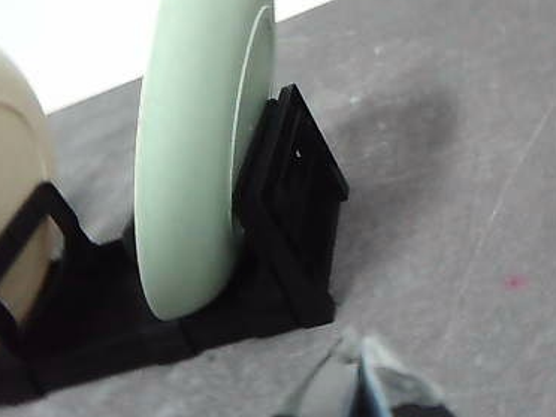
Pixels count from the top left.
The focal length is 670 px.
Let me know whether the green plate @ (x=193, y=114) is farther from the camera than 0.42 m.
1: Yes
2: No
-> 2: No
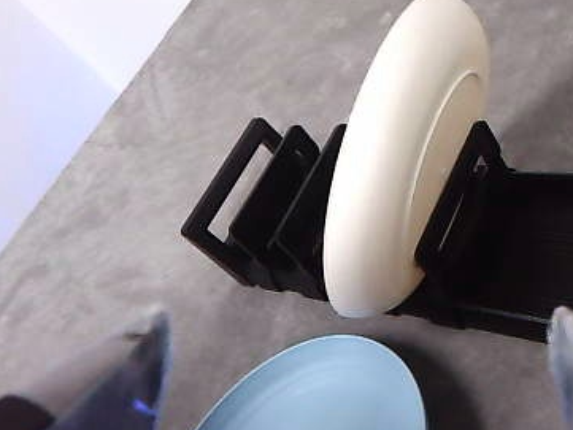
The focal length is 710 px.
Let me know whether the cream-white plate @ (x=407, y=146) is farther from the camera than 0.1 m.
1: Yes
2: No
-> 1: Yes
